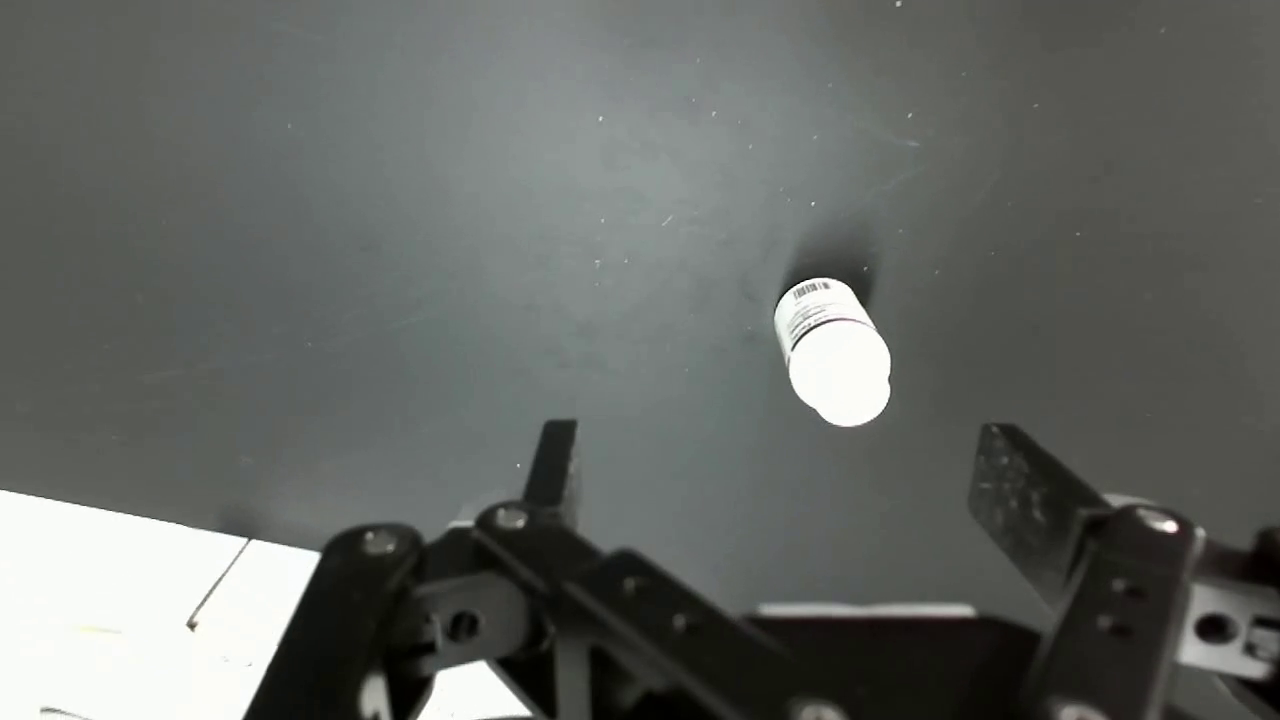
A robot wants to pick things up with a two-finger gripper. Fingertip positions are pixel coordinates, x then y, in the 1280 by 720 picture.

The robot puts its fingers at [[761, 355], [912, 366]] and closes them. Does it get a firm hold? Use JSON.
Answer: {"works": true}

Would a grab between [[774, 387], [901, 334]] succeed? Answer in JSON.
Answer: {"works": true}

